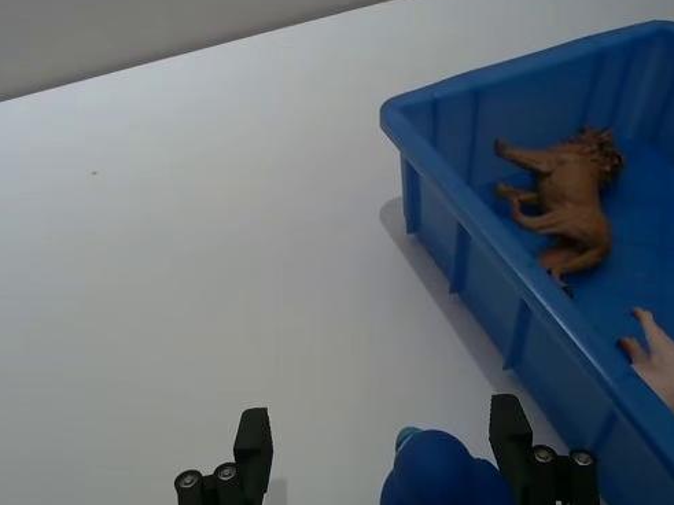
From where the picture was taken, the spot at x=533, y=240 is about 26.9 centimetres away.
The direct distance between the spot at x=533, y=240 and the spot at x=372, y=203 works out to 9.1 centimetres.
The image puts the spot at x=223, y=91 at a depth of 39.6 centimetres.
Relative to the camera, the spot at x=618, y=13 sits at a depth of 43.9 centimetres.
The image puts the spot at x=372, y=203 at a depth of 31.0 centimetres.
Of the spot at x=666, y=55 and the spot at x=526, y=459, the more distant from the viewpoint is the spot at x=666, y=55.
